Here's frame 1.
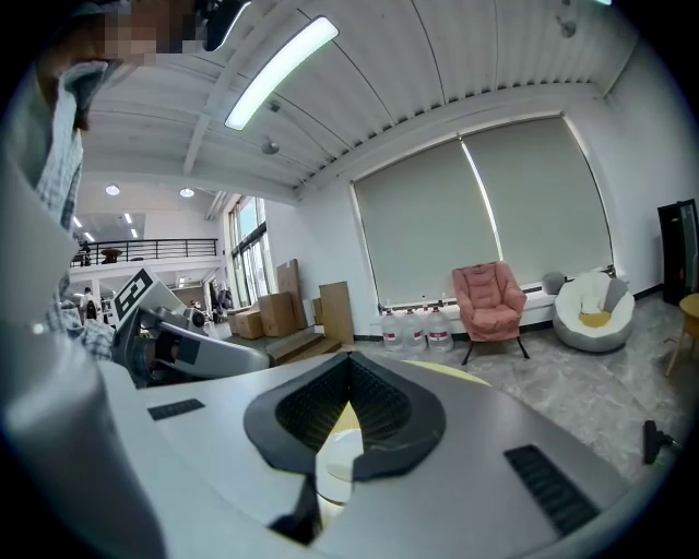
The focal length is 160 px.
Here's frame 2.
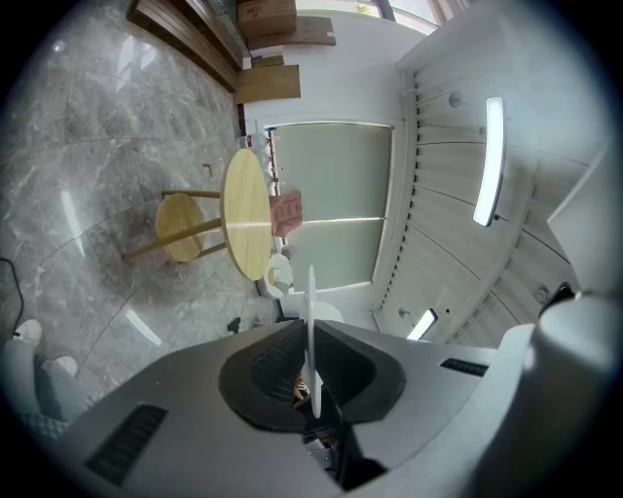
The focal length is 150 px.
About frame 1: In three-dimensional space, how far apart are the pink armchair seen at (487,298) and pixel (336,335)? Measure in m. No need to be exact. 2.1
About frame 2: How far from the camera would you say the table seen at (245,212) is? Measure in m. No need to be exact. 0.5
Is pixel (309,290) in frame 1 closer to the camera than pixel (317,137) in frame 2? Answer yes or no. No
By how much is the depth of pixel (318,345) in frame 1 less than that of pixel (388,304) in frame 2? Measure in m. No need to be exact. 0.9
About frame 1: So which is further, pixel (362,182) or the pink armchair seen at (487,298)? pixel (362,182)
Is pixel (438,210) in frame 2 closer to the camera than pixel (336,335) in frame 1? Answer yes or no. Yes
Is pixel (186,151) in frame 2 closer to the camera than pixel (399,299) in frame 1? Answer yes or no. Yes
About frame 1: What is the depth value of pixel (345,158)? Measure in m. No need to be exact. 2.2
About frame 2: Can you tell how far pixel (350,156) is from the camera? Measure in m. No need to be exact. 2.2
